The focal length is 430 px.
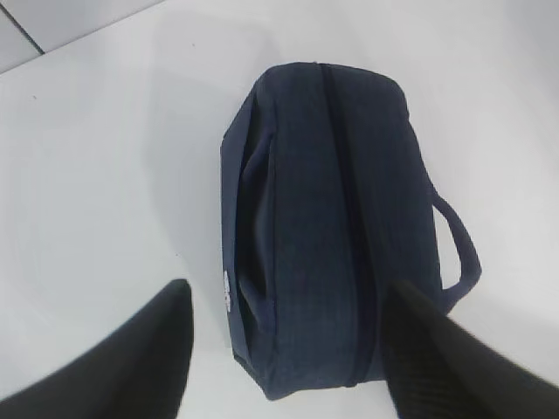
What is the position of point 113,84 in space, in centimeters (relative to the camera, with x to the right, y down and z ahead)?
(-16.1, -10.8, 42.2)

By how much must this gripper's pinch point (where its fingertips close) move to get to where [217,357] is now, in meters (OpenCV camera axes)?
(-0.060, 0.117, 0.276)

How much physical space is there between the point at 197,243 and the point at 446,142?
0.28 meters

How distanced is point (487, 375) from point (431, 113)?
0.42m

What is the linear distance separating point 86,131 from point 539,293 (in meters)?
0.48

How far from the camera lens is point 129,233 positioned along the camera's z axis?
0.40 m

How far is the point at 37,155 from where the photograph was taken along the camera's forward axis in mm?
404

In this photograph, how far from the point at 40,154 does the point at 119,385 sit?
0.40 m

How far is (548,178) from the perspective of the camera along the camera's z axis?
1.540ft

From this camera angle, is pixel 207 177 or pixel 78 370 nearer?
pixel 78 370

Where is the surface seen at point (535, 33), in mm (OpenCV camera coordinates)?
(294, -186, 497)

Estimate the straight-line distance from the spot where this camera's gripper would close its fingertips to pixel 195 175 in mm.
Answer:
312

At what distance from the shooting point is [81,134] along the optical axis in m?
0.41

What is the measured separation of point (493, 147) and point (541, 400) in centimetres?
45.2

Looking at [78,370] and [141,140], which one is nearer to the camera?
[78,370]

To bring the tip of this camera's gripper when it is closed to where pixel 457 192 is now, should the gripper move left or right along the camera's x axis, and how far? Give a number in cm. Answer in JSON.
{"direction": "right", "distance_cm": 18.4}

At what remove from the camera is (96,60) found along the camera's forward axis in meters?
0.42

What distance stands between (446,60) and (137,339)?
18.68 inches

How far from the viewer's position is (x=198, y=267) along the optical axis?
405mm

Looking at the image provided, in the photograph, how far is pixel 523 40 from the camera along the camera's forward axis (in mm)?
492

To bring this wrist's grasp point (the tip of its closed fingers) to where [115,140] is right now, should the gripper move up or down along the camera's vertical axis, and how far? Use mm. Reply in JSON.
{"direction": "up", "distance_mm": 85}

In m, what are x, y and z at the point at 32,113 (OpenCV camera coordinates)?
(-0.233, -0.078, 0.409)

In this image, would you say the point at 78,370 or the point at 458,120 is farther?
the point at 458,120

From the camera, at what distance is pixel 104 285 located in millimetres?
394

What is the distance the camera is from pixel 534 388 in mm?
70
